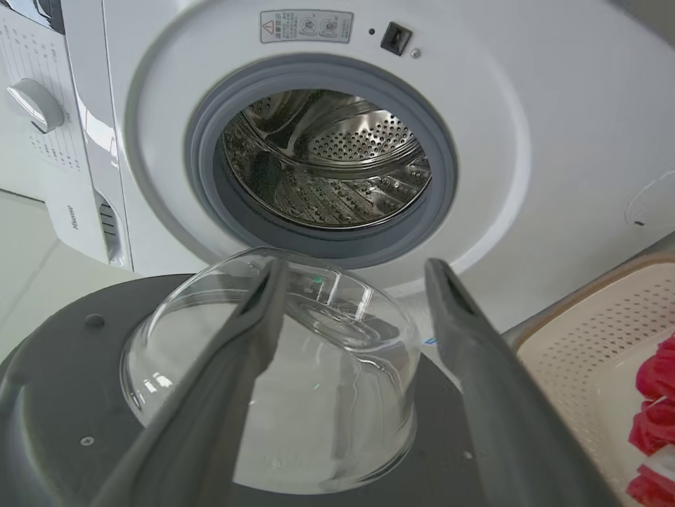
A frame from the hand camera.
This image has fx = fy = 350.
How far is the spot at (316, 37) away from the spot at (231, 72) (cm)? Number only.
9.3
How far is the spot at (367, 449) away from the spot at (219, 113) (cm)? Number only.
35.5
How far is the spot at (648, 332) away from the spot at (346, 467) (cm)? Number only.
46.6
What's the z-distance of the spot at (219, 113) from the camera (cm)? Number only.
37.5
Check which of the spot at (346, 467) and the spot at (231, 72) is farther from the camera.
spot at (231, 72)
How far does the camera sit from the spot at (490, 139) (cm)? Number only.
37.6
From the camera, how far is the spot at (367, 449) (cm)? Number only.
26.8
